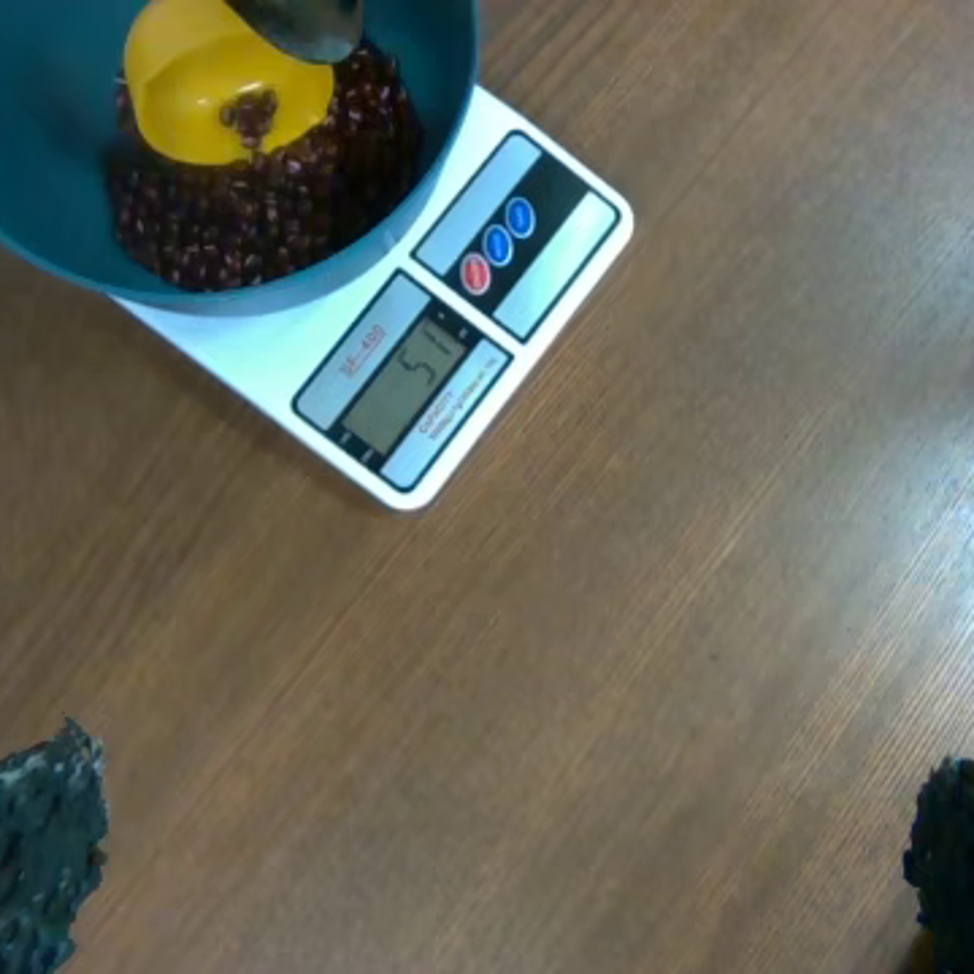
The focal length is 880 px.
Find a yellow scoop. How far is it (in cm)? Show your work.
Location: (201, 63)
Endpoints: (128, 82), (331, 82)
Apparent size = 331 - 128 = 203 px
Real size ≈ 6.4 cm
Distance from the camera = focal length × real size / apparent size = 880 × 6.4 / 203 = 27.7 cm
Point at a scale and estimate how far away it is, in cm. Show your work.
Location: (388, 366)
Endpoints: (266, 416), (504, 104)
Apparent size = √((504 - 266)² + (416 - 104)²) = 392 px
Real size ≈ 15.3 cm
Distance from the camera = focal length × real size / apparent size = 880 × 15.3 / 392 = 34.3 cm
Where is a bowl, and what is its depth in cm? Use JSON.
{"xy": [9, 58], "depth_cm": 28.9}
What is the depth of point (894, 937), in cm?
32.8
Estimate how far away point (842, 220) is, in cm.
36.9
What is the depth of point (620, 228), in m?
0.348
